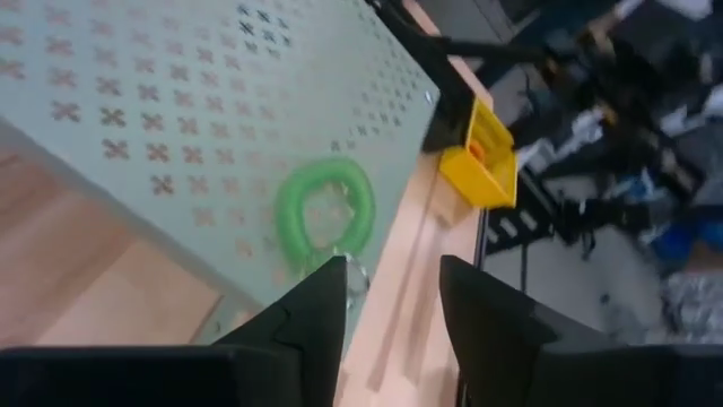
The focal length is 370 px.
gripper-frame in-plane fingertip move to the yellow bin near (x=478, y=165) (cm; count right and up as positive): [13.8, -5.6]
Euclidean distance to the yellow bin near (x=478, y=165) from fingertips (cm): 40.0
